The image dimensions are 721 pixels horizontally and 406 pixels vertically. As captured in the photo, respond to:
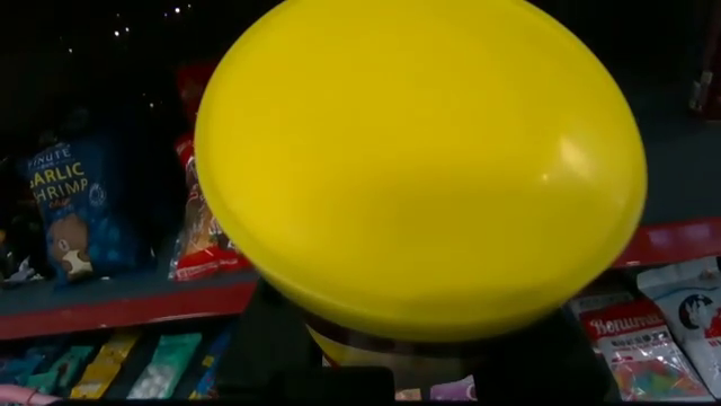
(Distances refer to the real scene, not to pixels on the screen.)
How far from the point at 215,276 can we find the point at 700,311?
0.793 meters

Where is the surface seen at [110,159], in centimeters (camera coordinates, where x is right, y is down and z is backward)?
(-41.2, -8.3, -58.8)

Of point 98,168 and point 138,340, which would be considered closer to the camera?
point 98,168

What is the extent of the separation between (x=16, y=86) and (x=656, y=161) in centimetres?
103.4

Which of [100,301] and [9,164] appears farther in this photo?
[9,164]

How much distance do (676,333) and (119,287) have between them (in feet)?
3.013

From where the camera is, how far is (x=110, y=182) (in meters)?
0.580

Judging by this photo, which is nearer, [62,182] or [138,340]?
[62,182]

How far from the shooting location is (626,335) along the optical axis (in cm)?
63.6

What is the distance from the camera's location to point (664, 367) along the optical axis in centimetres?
59.9

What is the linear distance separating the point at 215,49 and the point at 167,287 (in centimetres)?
38.5

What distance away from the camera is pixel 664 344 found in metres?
0.612

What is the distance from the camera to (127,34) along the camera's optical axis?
591mm

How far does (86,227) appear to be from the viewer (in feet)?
1.845

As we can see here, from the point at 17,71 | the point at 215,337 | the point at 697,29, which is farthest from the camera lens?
the point at 215,337

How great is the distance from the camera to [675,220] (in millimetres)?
356

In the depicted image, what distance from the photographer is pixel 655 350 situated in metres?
0.611

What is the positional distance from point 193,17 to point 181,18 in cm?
1.9

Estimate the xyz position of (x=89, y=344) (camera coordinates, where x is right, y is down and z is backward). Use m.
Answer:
(-0.773, 0.377, -1.016)

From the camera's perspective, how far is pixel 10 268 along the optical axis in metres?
0.635

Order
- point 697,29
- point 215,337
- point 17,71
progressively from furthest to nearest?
point 215,337, point 17,71, point 697,29

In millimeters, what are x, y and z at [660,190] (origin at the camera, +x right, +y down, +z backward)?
(320, -22, -391)

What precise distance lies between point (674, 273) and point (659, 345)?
5.81 inches
